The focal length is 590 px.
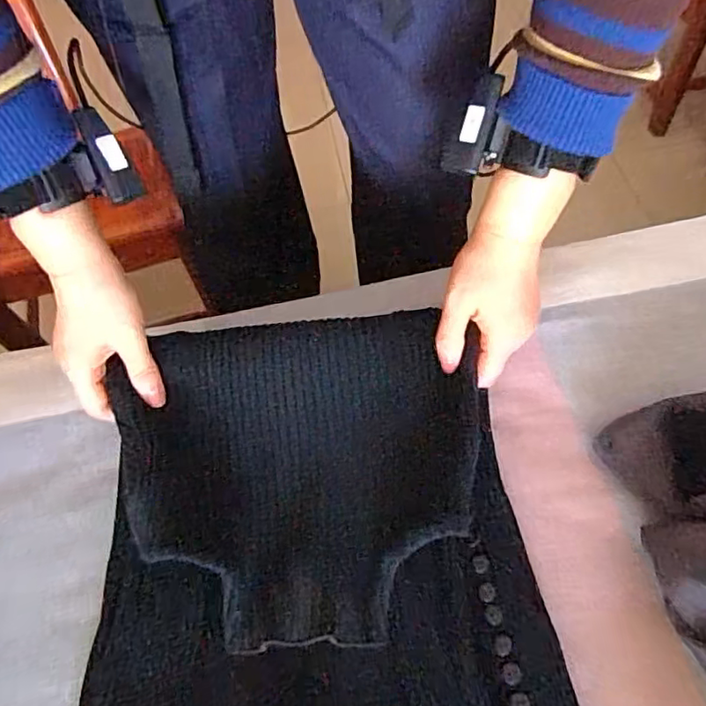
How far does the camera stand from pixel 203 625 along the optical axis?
15.18 inches

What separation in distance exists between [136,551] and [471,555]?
0.227m

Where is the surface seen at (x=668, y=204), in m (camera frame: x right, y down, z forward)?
(0.735, -0.346, 1.384)

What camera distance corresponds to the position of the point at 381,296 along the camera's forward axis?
34.72 inches

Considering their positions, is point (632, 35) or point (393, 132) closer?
point (632, 35)

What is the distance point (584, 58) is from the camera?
0.355m

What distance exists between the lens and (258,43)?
56.9 centimetres

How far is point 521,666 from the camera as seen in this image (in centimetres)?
37.0

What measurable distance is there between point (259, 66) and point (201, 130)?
0.295ft

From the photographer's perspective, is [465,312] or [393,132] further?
[393,132]

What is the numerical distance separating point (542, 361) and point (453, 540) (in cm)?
17.1

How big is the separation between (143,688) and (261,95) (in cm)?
52.8

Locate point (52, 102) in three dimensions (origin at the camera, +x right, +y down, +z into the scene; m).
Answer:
(-0.200, -0.167, 0.395)

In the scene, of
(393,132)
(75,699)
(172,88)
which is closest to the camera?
(75,699)

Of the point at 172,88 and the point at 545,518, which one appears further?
the point at 172,88

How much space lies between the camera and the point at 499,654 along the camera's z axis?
0.376 metres

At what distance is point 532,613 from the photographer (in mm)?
384

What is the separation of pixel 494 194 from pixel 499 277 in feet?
0.190

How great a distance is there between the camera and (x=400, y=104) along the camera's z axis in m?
0.534

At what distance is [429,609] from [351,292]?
56.5cm

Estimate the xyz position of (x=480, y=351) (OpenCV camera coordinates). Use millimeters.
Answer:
(96, -1, 447)

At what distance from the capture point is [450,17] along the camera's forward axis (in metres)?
0.508

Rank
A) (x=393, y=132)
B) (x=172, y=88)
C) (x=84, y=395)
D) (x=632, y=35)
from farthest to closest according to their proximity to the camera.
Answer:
(x=393, y=132) → (x=172, y=88) → (x=84, y=395) → (x=632, y=35)
